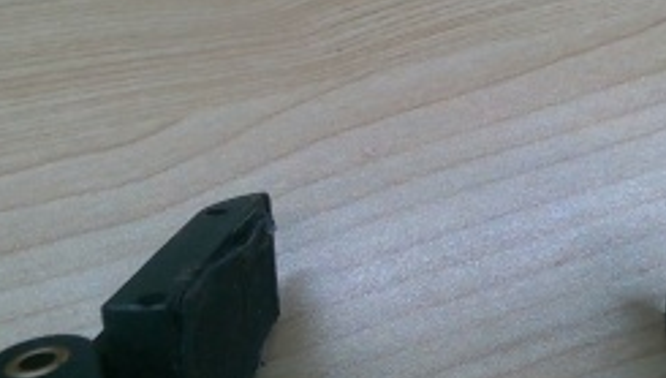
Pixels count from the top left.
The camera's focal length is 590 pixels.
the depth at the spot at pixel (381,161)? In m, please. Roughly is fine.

0.12

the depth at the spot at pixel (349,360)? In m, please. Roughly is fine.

0.11

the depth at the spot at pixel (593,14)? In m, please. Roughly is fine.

0.14

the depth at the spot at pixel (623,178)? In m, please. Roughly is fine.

0.12

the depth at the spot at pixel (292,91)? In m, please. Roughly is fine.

0.14

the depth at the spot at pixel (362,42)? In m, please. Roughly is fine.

0.14

